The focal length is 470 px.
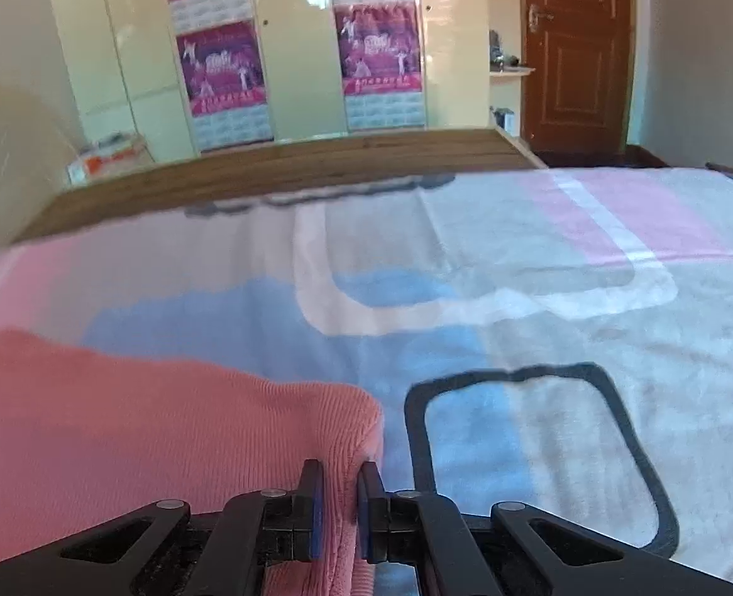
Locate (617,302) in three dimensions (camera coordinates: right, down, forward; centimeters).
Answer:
(15.2, -0.2, 25.6)

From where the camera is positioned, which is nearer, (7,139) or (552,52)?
(7,139)

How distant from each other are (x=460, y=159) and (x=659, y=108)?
2.108 metres

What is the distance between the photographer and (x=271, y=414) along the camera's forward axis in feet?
0.512

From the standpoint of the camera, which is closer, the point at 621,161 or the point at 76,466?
the point at 76,466

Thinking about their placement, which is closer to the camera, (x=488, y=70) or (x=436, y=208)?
(x=436, y=208)

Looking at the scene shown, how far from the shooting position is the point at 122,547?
68mm

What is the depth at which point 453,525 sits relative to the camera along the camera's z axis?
0.079 meters

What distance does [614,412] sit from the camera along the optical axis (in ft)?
0.635

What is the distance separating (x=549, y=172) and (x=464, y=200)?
0.115 meters

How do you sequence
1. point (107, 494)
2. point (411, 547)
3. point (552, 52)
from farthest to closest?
point (552, 52) → point (107, 494) → point (411, 547)

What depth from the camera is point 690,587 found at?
48 mm

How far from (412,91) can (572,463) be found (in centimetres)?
232.0

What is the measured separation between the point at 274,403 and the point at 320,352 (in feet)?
0.279

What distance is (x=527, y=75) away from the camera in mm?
2580

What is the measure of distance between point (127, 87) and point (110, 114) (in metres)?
0.173

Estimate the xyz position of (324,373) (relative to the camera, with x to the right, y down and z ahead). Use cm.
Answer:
(-2.1, 3.7, 23.1)

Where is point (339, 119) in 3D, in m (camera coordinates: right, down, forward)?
(-0.129, -0.904, 2.248)

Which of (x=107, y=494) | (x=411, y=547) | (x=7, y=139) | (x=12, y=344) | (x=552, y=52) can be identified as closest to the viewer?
(x=411, y=547)

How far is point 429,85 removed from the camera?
2.190 meters

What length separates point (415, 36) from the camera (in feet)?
6.705

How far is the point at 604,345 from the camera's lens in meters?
0.229

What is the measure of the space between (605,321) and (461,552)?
0.705 feet
